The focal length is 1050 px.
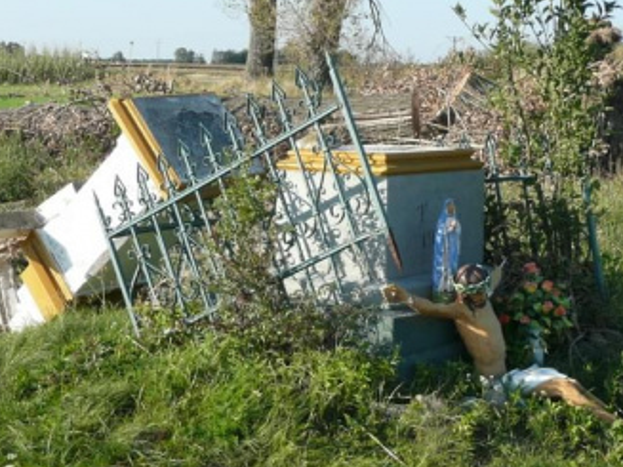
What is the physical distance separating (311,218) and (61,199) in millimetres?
1846

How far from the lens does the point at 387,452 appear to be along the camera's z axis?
4.25 metres

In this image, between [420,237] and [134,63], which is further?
[134,63]

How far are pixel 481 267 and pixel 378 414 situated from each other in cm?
103

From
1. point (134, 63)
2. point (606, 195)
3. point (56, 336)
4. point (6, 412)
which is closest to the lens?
point (6, 412)

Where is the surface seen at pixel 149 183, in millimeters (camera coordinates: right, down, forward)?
(-914, -281, 5996)

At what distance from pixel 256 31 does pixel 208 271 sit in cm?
1255

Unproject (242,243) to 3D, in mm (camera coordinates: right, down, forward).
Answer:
(-322, 45, 4985)

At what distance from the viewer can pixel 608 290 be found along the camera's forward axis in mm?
6483

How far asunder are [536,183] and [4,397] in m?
3.22

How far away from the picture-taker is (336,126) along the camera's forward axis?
1008 cm

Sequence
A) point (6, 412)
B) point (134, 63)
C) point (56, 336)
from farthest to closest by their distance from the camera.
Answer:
point (134, 63) → point (56, 336) → point (6, 412)

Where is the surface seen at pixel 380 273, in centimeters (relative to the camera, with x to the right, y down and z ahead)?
(35, 20, 531)

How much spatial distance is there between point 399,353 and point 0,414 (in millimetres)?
1821

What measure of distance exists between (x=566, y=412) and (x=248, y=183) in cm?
183

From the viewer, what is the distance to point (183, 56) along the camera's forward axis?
23016 mm

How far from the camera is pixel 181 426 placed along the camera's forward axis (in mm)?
4446

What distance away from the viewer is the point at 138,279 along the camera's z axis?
6.18 metres

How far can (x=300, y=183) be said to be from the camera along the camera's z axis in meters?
5.66

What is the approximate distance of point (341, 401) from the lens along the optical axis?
181 inches

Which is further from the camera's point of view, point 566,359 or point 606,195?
point 606,195

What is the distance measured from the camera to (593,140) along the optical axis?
6113 mm

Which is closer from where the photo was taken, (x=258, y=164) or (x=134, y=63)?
(x=258, y=164)
